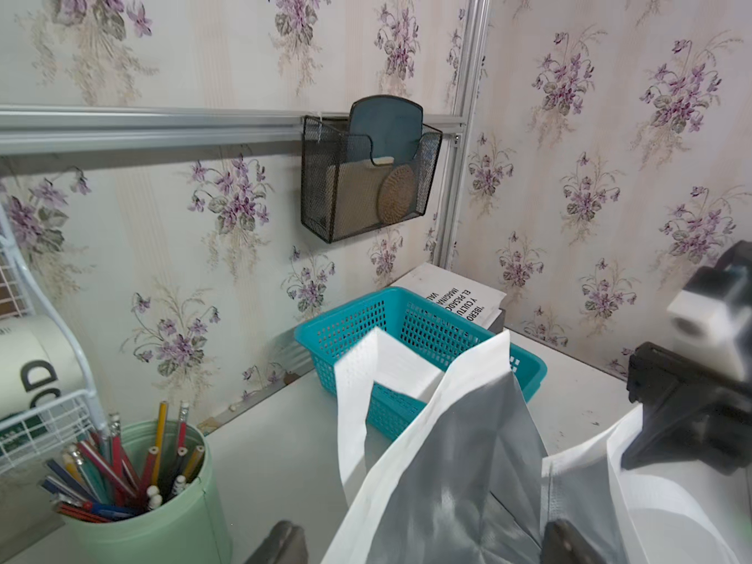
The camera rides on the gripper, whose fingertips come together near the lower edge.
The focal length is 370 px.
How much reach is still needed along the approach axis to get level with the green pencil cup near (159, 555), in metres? 0.133 m
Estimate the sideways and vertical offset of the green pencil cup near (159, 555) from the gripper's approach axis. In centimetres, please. left by 22.3 cm, down by 21.2 cm
